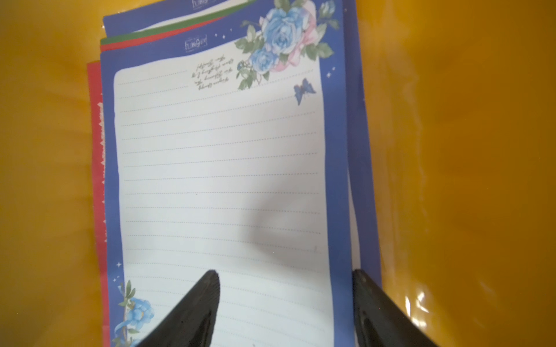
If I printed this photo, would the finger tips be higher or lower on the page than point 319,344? higher
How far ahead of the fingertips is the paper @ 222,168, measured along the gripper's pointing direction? 4.3 centimetres
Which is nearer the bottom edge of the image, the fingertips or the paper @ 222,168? the fingertips
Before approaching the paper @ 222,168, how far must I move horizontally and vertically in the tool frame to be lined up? left: 3.5 centimetres, then up: 3.7 centimetres
